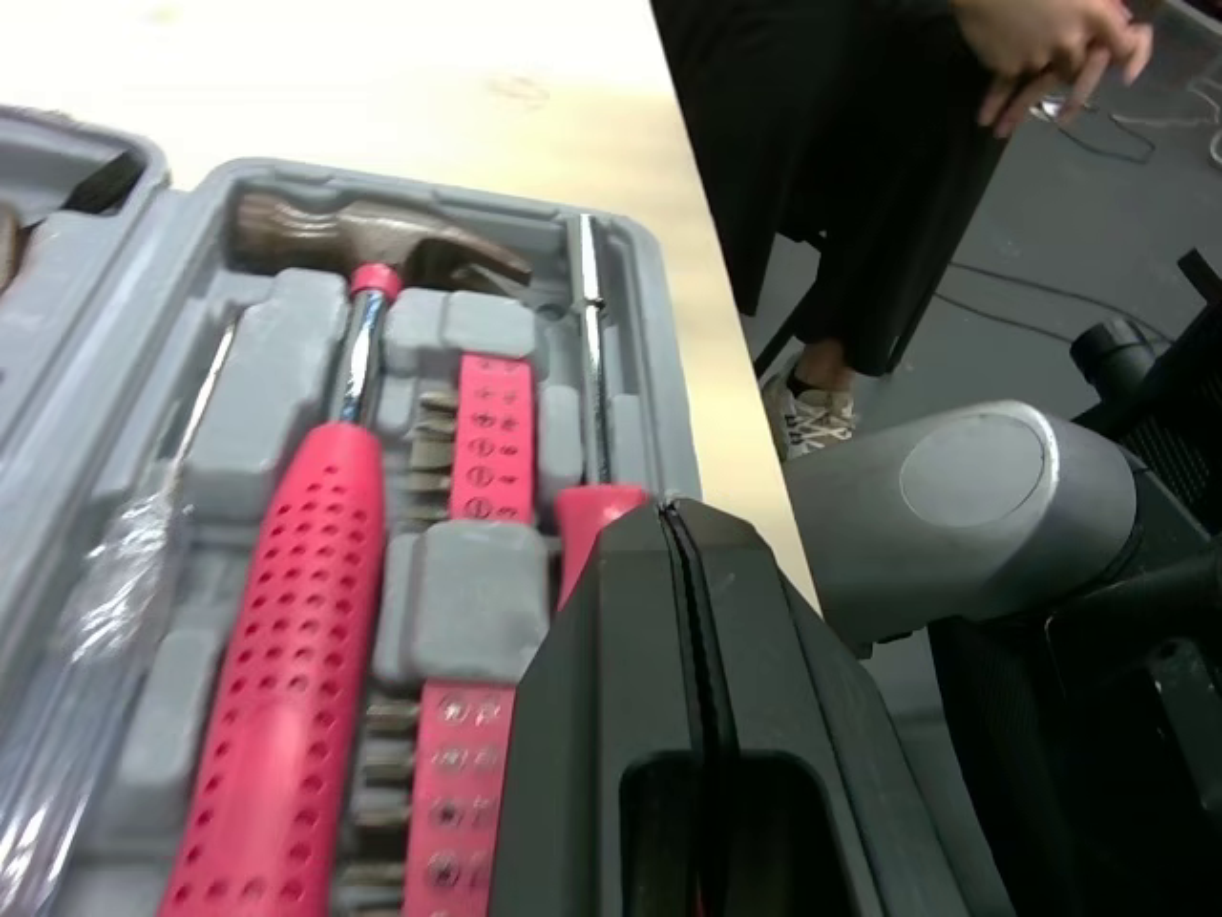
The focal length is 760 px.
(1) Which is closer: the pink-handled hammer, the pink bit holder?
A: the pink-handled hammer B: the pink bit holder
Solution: A
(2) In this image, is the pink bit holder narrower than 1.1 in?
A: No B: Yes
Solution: B
